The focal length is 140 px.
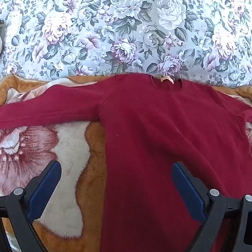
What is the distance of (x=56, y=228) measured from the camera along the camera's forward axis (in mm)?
152

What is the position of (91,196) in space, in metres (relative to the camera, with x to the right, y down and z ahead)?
(-0.052, 0.108, 0.193)

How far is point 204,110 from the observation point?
0.313 meters

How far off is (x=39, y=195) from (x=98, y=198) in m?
0.142

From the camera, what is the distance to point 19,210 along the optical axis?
1.85 inches

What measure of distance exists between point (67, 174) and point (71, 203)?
0.051 m

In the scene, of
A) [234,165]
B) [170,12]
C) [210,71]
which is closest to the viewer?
[234,165]

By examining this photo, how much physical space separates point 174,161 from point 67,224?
195 millimetres

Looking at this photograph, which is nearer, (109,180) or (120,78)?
(109,180)

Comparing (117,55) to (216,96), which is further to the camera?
(117,55)

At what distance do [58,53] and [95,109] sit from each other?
0.279 meters

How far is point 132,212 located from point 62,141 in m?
0.183

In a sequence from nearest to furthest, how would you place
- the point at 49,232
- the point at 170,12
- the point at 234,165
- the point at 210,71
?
the point at 49,232
the point at 234,165
the point at 170,12
the point at 210,71

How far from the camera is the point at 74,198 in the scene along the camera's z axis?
18.7cm

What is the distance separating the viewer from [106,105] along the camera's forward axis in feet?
0.969

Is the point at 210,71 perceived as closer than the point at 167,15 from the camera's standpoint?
No

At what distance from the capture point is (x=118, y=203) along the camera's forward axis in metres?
0.174

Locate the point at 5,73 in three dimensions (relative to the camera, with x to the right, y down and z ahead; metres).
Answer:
(-0.477, -0.212, 0.382)

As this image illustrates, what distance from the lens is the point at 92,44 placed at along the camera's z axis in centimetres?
38.4

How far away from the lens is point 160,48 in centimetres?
38.8

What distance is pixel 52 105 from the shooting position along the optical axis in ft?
0.993

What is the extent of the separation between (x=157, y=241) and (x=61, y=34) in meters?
0.575

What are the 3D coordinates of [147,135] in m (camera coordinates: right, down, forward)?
(0.038, 0.017, 0.251)
